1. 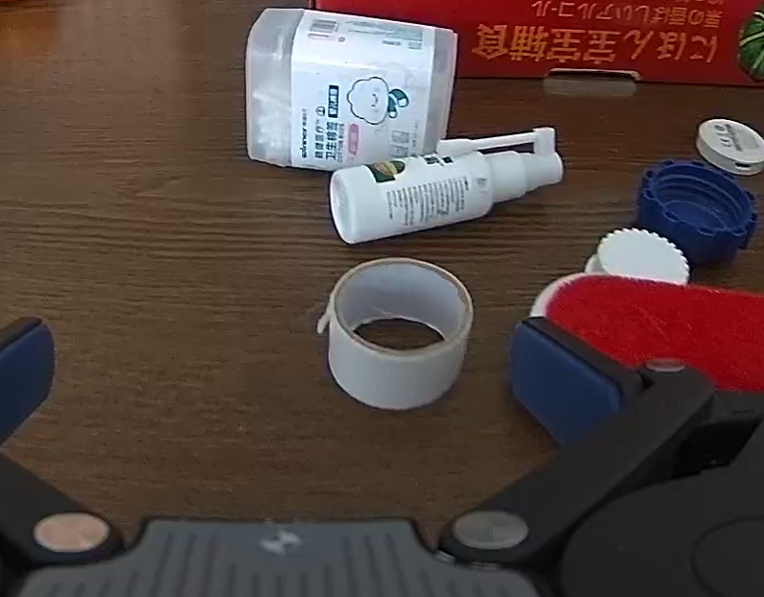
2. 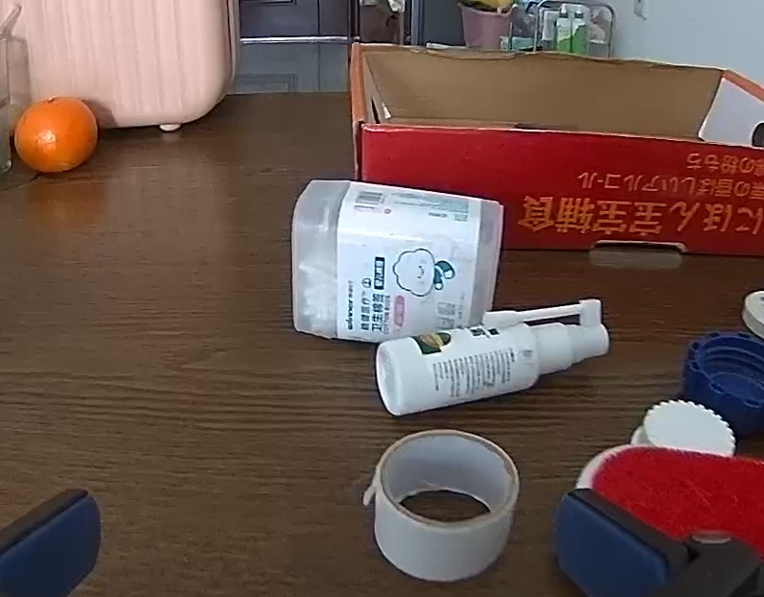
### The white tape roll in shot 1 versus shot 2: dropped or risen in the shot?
risen

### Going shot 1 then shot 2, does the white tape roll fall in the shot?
yes

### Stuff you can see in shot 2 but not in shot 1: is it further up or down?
up

